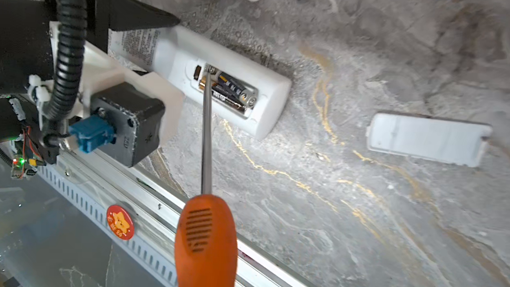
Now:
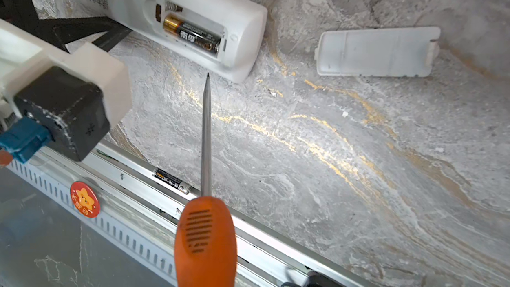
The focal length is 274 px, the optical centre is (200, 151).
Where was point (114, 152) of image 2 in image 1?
[155, 183]
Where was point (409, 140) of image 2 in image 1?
[453, 220]
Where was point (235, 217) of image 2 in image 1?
[269, 261]
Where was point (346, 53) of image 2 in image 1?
[398, 135]
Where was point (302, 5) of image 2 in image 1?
[358, 85]
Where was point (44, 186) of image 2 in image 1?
[80, 203]
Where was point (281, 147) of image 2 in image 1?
[324, 207]
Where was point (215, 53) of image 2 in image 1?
moved
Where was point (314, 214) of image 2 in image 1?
[350, 272]
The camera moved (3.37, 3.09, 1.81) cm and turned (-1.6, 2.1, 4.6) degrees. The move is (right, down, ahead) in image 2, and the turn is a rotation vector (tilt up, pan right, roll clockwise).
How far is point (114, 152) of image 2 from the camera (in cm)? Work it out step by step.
Match in image 1: (155, 183)
Lens distortion: small
Corrected for the turn = (155, 183) rotated by (1.6, -2.1, -4.6) degrees = (147, 179)
Parallax in x = 147 - 114 = 33 px
Pixels from centre = 147 - 200 = -53 px
Depth = (focal length × move right - pixels from centre × move ahead) / parallax = (274 × 3.37 - (-53) × 1.81) / 33 = (923.38 - (-95.93)) / 33 = 1019.31 / 33 = 30.9 cm
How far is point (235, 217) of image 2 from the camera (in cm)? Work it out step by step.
Match in image 1: (269, 261)
Lens distortion: small, but non-square pixels can throw off triangulation
Estimated depth ≈ 25.6 cm
